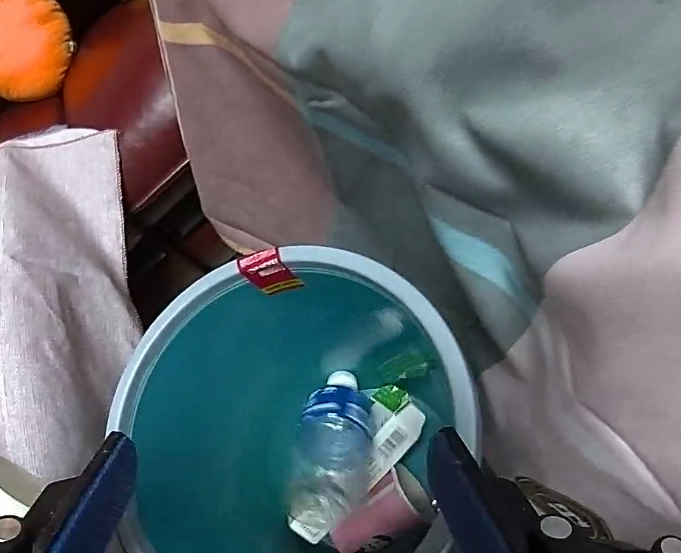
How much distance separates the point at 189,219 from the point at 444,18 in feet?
1.76

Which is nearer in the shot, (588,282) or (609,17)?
(609,17)

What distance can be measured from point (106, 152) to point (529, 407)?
494 mm

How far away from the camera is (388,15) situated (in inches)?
5.24

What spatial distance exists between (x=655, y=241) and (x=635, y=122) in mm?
31

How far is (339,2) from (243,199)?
0.752 ft

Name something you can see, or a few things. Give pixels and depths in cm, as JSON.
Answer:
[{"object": "plastic bottle", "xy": [331, 446], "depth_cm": 38.3}]

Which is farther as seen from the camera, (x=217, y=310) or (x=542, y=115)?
(x=217, y=310)

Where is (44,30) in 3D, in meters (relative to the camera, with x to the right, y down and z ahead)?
(-0.505, -0.462, 0.601)

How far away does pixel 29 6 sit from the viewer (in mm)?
572

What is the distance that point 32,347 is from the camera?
264mm

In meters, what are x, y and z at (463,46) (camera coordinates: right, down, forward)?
(0.038, -0.069, 0.120)

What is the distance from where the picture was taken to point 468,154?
0.14 m

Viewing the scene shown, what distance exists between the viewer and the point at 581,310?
0.392 feet

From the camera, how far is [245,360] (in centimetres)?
34.7

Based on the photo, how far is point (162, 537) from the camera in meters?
0.24

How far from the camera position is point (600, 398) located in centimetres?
12.1
